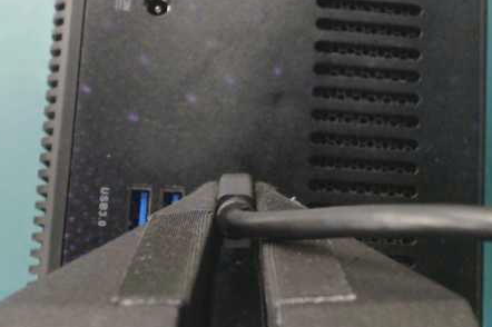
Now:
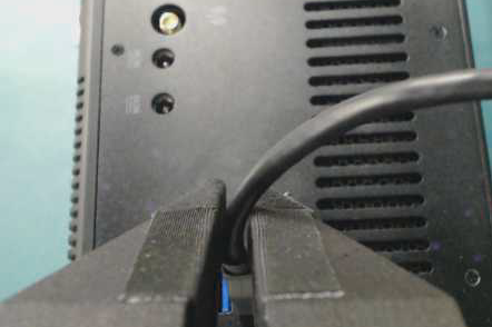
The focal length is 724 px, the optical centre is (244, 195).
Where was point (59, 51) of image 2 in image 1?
out of view
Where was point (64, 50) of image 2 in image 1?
out of view
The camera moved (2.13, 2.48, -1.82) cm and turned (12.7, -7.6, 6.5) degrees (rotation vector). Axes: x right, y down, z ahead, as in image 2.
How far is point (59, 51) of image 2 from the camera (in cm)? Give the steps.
Match in image 1: out of view, so can't triangulate
Depth ≈ 42.8 cm
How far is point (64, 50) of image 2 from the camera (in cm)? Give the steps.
Match in image 1: out of view, so can't triangulate
Depth ≈ 42.9 cm
